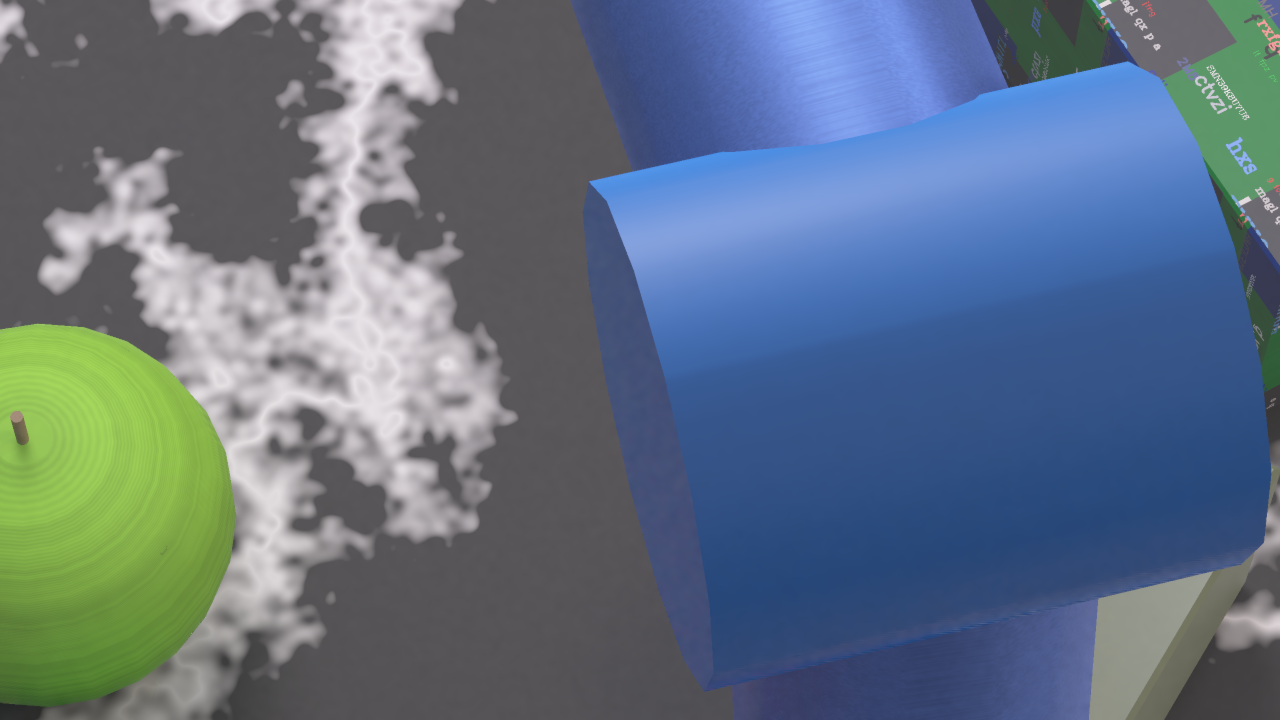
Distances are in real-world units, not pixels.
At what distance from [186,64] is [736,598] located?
0.526 meters

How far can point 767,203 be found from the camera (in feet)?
1.602

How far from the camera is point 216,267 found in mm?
965

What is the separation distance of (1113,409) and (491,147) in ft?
1.663

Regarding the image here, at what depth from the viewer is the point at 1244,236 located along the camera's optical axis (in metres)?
0.901

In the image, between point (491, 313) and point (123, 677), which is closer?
point (123, 677)

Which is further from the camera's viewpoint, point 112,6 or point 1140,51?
point 112,6

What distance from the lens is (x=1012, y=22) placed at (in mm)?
967

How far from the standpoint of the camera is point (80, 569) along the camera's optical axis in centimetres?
86.5

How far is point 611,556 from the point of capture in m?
0.936

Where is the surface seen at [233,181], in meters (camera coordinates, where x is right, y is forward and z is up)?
(-0.089, 0.975, 0.039)

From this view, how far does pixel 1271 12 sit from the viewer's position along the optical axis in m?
0.919

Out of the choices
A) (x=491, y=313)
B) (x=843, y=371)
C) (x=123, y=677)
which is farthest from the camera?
(x=491, y=313)

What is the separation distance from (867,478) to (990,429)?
0.047ft

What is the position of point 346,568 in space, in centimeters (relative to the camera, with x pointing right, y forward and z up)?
(-6.2, 93.4, -4.4)

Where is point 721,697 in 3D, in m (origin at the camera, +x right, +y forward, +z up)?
(0.017, 0.922, -0.070)

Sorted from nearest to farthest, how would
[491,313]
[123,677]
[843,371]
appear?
[843,371]
[123,677]
[491,313]

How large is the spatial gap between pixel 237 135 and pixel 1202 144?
0.217 meters

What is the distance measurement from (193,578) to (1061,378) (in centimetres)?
42.5

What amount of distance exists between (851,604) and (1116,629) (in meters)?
0.384

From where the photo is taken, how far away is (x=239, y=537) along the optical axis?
3.074ft

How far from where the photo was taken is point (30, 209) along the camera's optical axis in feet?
3.187

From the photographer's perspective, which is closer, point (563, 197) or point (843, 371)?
point (843, 371)
